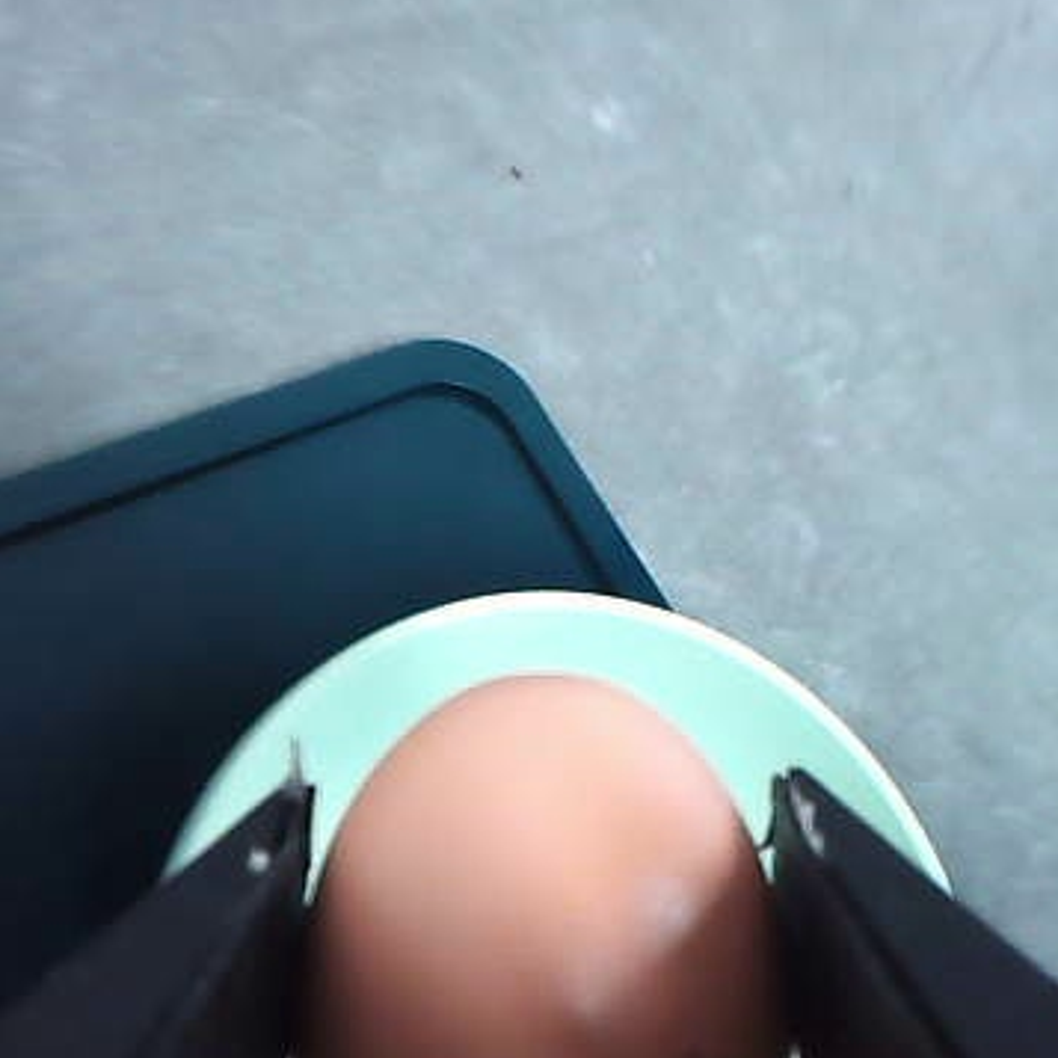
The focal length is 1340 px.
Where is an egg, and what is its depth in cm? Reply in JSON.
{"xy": [546, 1009], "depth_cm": 9.6}
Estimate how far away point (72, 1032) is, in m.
0.083
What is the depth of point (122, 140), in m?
0.343
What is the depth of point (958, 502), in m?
0.364
